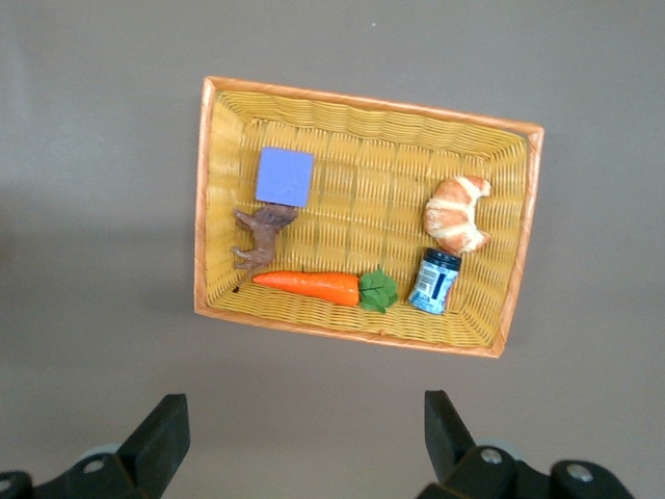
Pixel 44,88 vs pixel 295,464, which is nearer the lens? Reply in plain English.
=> Pixel 44,88.
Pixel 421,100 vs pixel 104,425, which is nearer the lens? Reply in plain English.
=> Pixel 421,100.
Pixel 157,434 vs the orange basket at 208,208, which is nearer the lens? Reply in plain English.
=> Pixel 157,434.
